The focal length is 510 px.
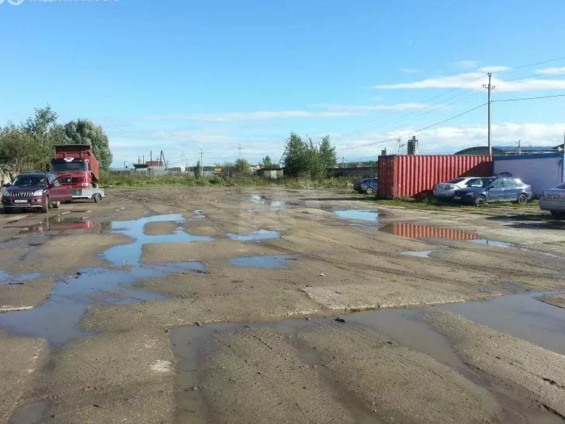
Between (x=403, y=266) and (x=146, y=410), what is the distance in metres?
6.69

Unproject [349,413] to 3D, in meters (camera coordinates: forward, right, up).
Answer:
(3.96, 0.51, -1.55)

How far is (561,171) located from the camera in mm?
29325

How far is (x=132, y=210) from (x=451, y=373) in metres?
21.6

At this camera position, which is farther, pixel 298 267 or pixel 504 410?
pixel 298 267

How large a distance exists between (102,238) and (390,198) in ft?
68.4

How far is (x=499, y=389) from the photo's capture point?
14.5 ft

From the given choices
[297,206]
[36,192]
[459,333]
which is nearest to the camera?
[459,333]

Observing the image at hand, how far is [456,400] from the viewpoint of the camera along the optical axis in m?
4.17

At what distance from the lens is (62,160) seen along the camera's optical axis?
102ft

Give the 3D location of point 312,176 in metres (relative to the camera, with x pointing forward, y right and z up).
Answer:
(68.02, 3.94, 4.64)

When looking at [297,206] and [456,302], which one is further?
[297,206]

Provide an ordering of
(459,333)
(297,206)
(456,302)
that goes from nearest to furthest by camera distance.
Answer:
1. (459,333)
2. (456,302)
3. (297,206)

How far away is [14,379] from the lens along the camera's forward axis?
15.0 feet

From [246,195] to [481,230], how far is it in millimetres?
25617

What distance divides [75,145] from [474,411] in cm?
3282

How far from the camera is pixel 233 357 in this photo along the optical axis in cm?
511

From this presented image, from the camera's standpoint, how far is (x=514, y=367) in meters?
4.90

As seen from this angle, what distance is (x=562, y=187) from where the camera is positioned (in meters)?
19.1

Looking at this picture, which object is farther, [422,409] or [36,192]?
[36,192]

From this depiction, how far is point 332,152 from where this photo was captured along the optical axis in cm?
7674

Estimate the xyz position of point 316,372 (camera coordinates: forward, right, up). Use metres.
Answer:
(4.75, 0.31, -1.48)

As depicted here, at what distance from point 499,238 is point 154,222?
11.4m
